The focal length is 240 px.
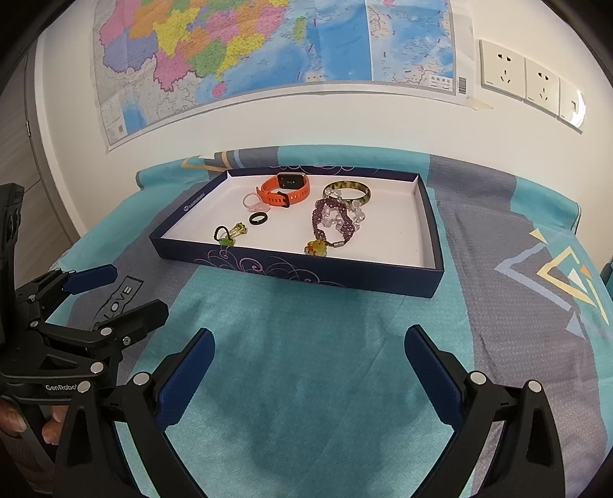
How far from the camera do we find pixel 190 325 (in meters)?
0.172

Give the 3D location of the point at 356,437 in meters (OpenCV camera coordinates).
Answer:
(0.027, 0.097, 0.104)

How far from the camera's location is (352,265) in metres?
0.168

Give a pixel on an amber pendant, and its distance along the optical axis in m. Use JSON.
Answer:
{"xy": [317, 246], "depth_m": 0.210}

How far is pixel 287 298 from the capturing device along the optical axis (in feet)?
0.607

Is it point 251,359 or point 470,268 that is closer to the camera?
point 251,359

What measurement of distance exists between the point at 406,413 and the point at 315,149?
1.233 ft

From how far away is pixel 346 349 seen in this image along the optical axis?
148mm

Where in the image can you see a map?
(268, 50)

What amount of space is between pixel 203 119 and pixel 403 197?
0.405 m

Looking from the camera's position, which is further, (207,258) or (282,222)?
(282,222)

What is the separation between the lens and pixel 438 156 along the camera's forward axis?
0.305m

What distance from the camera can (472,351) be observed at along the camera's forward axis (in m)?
0.128

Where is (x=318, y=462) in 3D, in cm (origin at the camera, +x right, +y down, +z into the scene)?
(0.6, 10.8, 9.5)

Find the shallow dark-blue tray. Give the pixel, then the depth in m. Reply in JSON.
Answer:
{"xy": [307, 274], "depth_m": 0.188}

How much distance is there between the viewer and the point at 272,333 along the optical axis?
0.534 feet

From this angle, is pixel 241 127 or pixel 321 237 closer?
pixel 321 237

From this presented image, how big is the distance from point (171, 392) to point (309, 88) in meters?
0.407

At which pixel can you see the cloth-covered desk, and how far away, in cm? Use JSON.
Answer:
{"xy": [307, 383], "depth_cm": 13.3}

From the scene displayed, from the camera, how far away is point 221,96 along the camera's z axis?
1.106 feet

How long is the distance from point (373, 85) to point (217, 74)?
282mm
